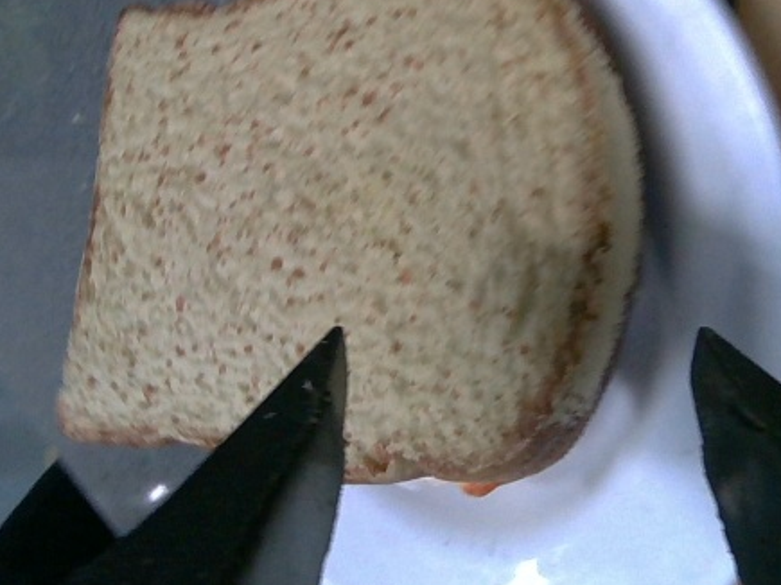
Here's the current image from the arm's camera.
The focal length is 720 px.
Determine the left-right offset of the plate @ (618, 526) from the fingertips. About 24 millimetres right.
